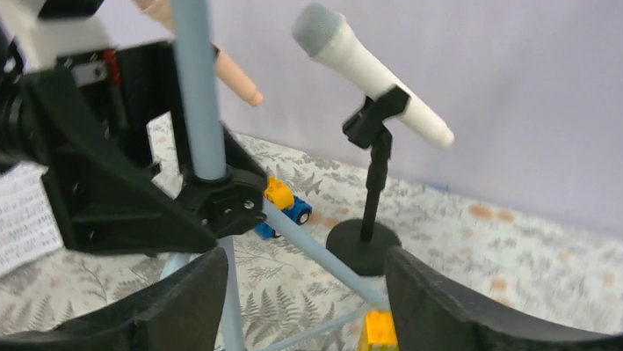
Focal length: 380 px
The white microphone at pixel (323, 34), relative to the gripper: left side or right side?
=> Right.
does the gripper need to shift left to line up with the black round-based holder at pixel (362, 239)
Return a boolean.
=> False
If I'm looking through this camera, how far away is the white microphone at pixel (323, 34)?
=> 34.4 centimetres.
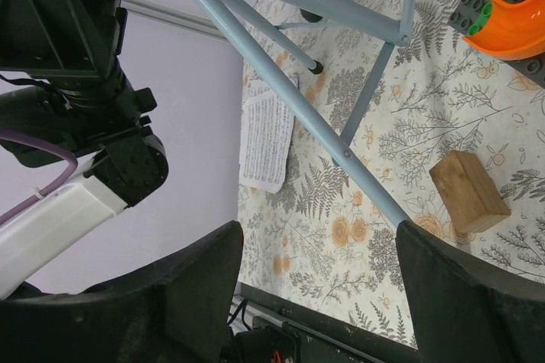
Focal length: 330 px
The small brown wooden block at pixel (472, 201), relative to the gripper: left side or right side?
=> Right.
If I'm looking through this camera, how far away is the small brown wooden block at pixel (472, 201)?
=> 24.4 centimetres.
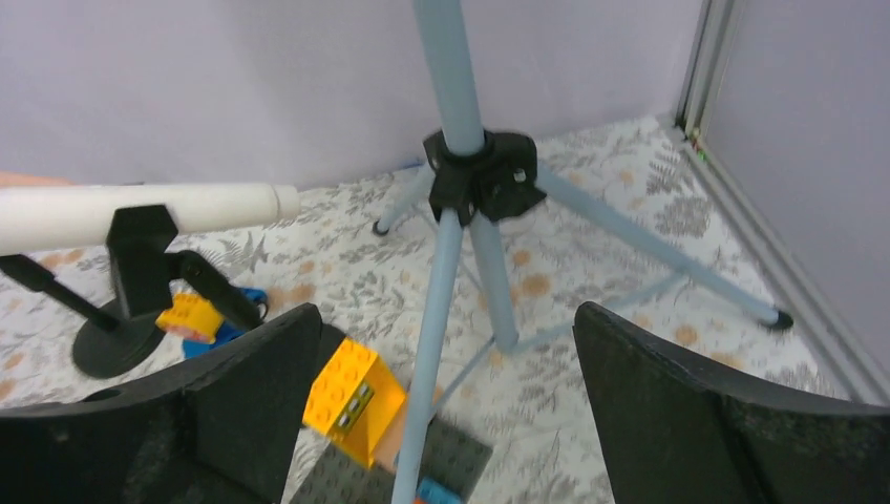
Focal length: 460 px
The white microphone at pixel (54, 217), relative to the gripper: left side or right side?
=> Left.
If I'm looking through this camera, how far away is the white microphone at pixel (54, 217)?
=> 23.2 centimetres.
